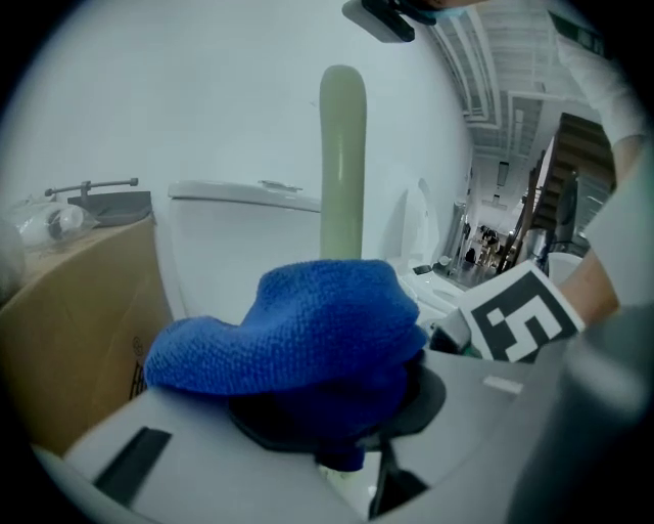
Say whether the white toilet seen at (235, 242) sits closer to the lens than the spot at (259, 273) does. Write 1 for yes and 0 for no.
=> 1
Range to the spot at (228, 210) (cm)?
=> 20.3cm
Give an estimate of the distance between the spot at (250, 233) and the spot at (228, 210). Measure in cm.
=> 5.2cm
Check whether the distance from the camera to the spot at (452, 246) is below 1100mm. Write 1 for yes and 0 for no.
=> 0
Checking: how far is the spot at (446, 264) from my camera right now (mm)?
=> 1811mm
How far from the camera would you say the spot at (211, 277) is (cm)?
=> 22.1cm
